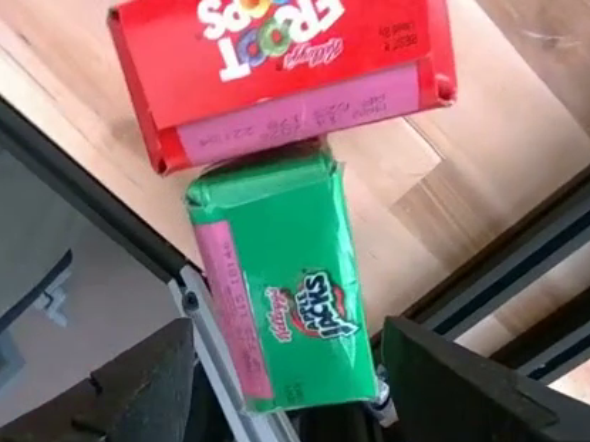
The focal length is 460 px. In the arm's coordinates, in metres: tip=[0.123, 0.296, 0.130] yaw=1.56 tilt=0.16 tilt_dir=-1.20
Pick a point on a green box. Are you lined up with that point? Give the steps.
Green box: at (287, 290)
Going straight down, the gripper lands at: (300, 293)
Gap right in the image ~ -0.003 m
Gap up in the image ~ 0.001 m
Image right, in the arm's axes = (cos(yaw), sin(yaw)) = (cos(1.56), sin(1.56)) = (0.011, 1.000)
Image up, in the arm's axes = (-sin(yaw), cos(yaw)) = (-1.000, 0.011)
Move = gap right * image right + gap up * image up = -0.003 * (0.011, 1.000) + 0.001 * (-1.000, 0.011) = (-0.001, -0.003) m
Target = tip + move = (0.123, 0.296) + (-0.001, -0.003) = (0.122, 0.293) m
Length of the move = sqrt((-0.001)**2 + (-0.003)**2) = 0.003 m
Lined up (within 0.02 m)? 0.003 < 0.02, so yes
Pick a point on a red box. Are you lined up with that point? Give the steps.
Red box: at (276, 64)
Going straight down, the gripper lands at: (300, 293)
Gap right in the image ~ -0.007 m
Gap up in the image ~ 0.059 m
Image right, in the arm's axes = (cos(yaw), sin(yaw)) = (cos(1.56), sin(1.56)) = (0.011, 1.000)
Image up, in the arm's axes = (-sin(yaw), cos(yaw)) = (-1.000, 0.011)
Move = gap right * image right + gap up * image up = -0.007 * (0.011, 1.000) + 0.059 * (-1.000, 0.011) = (-0.059, -0.006) m
Target = tip + move = (0.123, 0.296) + (-0.059, -0.006) = (0.064, 0.290) m
Length of the move = sqrt((-0.059)**2 + (-0.006)**2) = 0.059 m
Lined up (within 0.02 m)? 0.059 >= 0.02, so no
